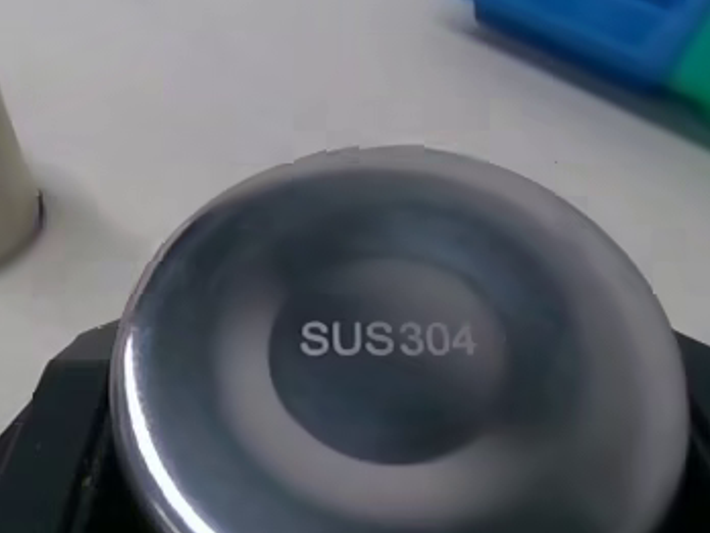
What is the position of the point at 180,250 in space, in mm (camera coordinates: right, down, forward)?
(-16, -1, 72)

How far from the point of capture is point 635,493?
6.3 cm

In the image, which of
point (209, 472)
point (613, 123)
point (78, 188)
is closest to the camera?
point (209, 472)

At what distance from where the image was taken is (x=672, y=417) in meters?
0.067

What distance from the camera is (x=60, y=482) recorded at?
61 mm

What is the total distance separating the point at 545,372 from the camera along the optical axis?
0.221 ft

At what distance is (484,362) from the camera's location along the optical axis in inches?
2.66

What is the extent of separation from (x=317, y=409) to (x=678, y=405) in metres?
0.029

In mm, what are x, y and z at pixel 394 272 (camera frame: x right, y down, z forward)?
(3, 1, 72)

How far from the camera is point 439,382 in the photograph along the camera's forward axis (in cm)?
6.7

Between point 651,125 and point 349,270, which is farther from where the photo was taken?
point 651,125

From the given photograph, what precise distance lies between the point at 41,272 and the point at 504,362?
0.235m

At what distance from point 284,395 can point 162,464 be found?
0.011 m

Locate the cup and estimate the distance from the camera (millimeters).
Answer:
(394,446), 63 millimeters

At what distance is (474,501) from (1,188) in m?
0.235

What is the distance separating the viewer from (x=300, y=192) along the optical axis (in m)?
0.076

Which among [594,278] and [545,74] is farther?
[545,74]

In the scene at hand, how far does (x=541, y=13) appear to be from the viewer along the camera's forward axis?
37.3 cm
